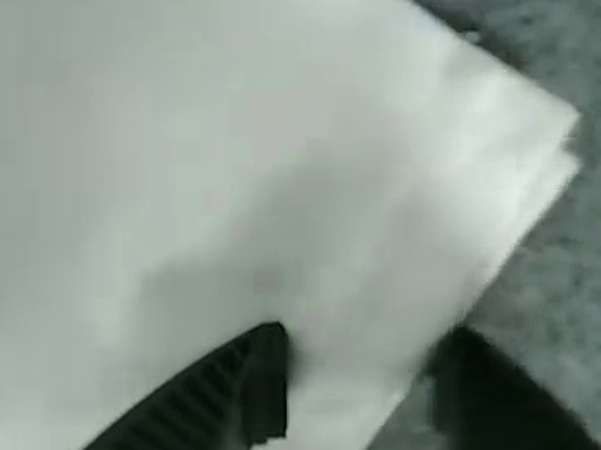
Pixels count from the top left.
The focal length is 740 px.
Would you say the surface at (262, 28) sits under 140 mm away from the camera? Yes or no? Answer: yes
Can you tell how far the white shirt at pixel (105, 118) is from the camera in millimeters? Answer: I'd estimate 112 mm.
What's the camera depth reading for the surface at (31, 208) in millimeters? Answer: Roughly 118 mm from the viewpoint.
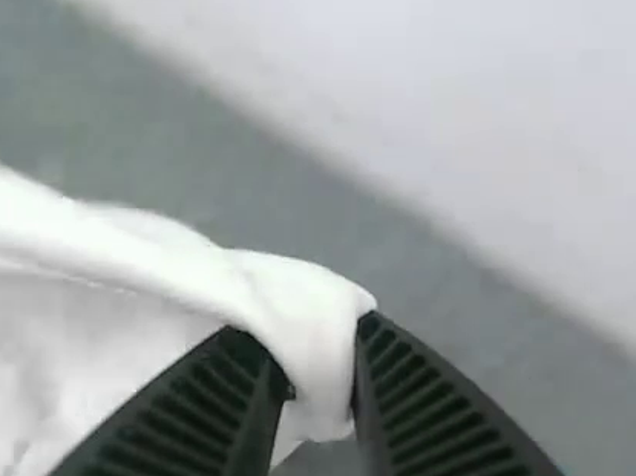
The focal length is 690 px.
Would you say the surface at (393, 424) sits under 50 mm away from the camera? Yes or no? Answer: no
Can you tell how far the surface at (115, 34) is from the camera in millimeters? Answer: I'd estimate 516 mm.
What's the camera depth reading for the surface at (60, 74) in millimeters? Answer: Roughly 483 mm from the viewpoint.
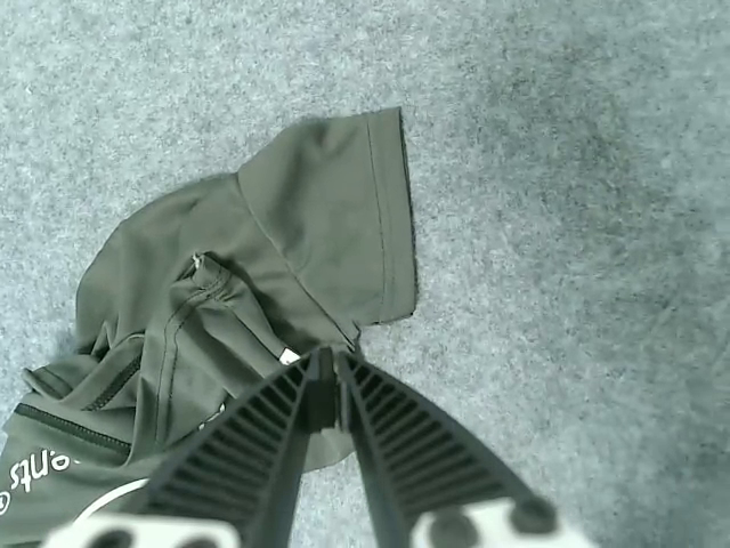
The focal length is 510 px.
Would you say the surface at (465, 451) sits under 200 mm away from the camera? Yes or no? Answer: yes
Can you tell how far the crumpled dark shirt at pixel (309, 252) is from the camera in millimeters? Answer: I'd estimate 284 mm.
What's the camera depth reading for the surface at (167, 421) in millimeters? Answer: Roughly 278 mm from the viewpoint.
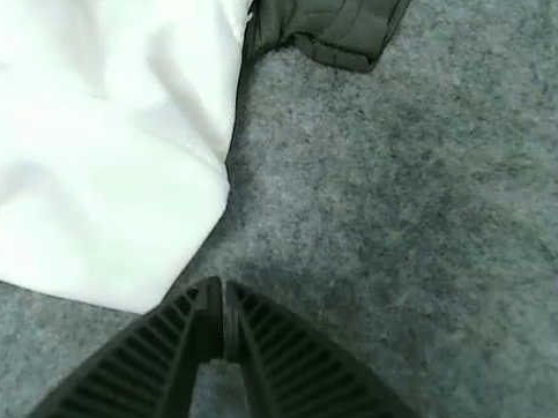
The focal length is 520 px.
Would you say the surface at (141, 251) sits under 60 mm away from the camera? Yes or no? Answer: no
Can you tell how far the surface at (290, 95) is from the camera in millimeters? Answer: I'd estimate 175 mm.
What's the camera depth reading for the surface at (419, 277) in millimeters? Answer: Roughly 164 mm from the viewpoint.
